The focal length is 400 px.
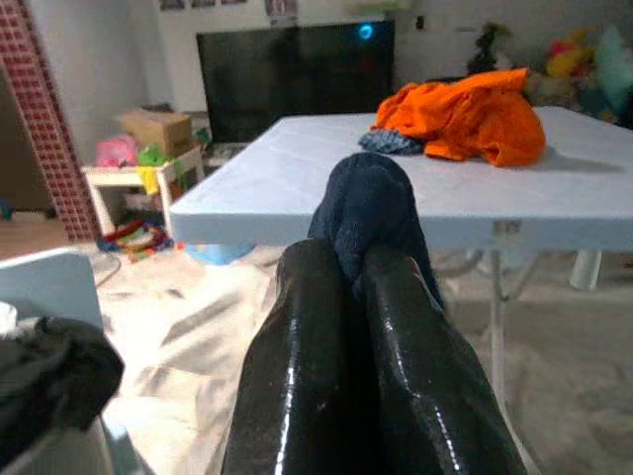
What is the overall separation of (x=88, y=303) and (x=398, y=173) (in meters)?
0.682

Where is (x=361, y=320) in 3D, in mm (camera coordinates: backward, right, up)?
(-77, 8, -16)

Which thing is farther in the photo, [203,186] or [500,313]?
[500,313]

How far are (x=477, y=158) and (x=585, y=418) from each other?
841 millimetres

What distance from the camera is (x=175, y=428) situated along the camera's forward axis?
1.059 metres

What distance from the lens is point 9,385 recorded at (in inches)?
14.73

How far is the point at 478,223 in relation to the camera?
0.419 meters

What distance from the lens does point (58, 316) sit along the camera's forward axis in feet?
2.044

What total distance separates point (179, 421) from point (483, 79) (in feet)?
3.524

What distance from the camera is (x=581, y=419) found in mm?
1027

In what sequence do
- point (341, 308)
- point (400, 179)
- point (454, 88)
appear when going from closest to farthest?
point (341, 308), point (400, 179), point (454, 88)

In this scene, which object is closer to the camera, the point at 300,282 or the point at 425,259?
the point at 300,282

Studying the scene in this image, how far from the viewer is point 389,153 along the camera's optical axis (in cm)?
67.7

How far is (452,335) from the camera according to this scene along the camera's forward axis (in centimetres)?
6.7

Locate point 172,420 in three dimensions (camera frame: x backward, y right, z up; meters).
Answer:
(-1.084, -0.402, -0.496)

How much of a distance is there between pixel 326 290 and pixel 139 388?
1.316 metres

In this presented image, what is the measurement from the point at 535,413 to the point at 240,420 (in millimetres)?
1222

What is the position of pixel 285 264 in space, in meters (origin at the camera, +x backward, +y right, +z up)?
(-0.086, -0.008, -0.006)

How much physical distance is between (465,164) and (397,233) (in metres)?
0.533

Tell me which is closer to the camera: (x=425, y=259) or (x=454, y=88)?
(x=425, y=259)

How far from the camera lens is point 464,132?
59.8 cm

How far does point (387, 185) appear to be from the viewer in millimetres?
98

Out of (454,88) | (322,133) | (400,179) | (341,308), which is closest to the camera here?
(341,308)
